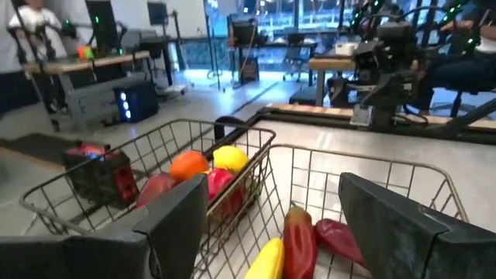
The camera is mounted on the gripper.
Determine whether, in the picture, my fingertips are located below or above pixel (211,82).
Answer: below
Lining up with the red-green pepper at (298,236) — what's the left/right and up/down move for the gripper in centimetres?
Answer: right 5.2 cm, down 17.3 cm
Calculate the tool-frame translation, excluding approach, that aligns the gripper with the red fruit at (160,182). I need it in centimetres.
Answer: left 15.6 cm, down 14.5 cm
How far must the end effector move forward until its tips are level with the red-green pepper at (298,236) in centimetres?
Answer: 16.9 cm
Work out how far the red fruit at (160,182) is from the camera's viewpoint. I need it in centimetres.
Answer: 40.5 cm
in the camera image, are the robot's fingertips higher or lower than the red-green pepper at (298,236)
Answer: higher
